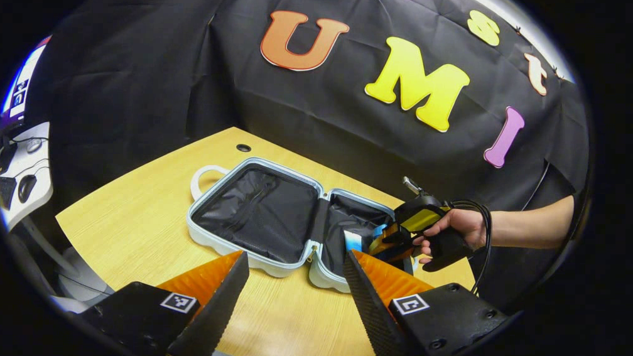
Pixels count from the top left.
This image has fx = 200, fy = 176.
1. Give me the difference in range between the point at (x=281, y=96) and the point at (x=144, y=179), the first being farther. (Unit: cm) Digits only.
31.9
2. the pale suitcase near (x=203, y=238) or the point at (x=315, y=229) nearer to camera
pale suitcase near (x=203, y=238)
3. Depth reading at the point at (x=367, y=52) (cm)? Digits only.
52.9
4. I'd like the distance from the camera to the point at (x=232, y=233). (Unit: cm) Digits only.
30.6
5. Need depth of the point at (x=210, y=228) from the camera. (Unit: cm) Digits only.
29.3
